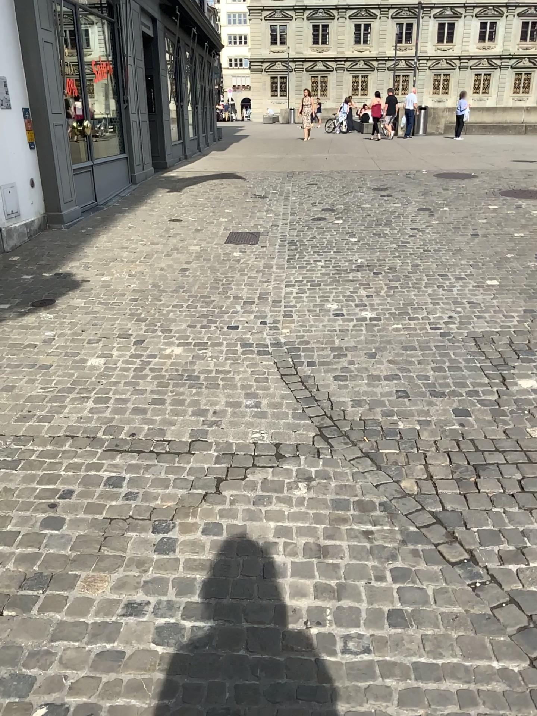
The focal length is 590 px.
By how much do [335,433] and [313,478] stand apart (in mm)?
404

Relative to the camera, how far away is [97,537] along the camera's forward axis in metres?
2.25

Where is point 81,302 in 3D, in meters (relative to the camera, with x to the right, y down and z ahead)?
(-1.49, -0.39, 4.77)

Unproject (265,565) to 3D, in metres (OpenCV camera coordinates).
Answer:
(-0.01, 0.78, 2.16)

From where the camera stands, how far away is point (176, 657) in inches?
70.0

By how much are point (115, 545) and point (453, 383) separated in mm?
2136

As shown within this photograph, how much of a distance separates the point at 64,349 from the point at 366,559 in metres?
2.56

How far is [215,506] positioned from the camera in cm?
246

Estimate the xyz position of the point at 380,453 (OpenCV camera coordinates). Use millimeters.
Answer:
(540, 492, 2844)

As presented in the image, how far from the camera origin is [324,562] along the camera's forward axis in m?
2.18

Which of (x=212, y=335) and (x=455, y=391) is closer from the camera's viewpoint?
(x=455, y=391)

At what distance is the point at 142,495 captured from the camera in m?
2.52

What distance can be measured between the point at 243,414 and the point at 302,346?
0.95 metres

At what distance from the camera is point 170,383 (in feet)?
11.5

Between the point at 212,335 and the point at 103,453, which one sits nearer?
the point at 103,453

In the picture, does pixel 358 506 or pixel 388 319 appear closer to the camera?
pixel 358 506

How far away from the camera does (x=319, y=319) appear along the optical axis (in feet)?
14.6

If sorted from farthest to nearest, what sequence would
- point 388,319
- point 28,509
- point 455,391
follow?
point 388,319, point 455,391, point 28,509

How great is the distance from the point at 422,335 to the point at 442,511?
1.89 m

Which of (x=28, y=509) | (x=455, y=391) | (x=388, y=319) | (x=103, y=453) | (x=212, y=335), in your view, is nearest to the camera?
(x=28, y=509)

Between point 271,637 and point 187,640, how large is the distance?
26 cm

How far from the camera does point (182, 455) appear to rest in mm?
2803

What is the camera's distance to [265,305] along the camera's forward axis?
472 cm
